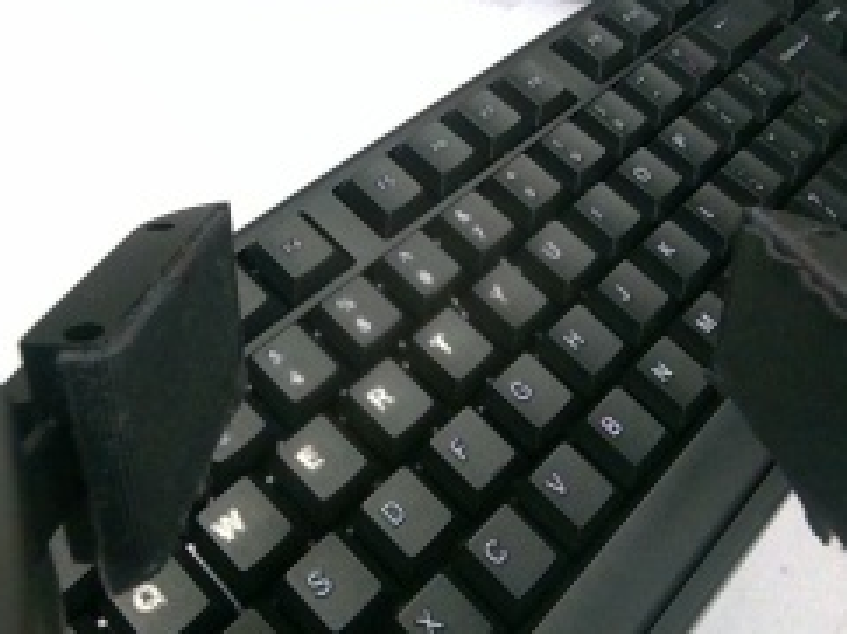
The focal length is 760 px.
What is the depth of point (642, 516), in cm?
15.3
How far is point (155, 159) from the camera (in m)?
0.204
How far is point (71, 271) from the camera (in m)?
0.182
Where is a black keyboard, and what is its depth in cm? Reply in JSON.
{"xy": [495, 495], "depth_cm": 15.3}
